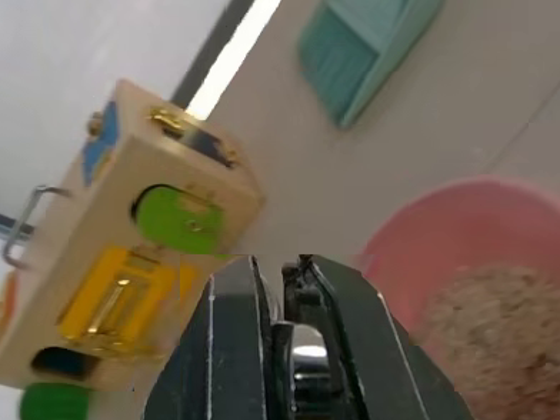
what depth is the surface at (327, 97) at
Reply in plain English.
0.463 meters or so.
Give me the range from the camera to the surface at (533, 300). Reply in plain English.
About 0.256 meters from the camera.
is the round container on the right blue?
No, the round container on the right is pink.
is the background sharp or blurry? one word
Blurry
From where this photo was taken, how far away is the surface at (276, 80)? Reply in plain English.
Roughly 0.563 meters from the viewpoint.
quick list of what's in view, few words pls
Wooden latch box, dustpan, bowl of shavings-like material, gripper
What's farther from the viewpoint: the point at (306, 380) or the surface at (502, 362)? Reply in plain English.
I think the surface at (502, 362).
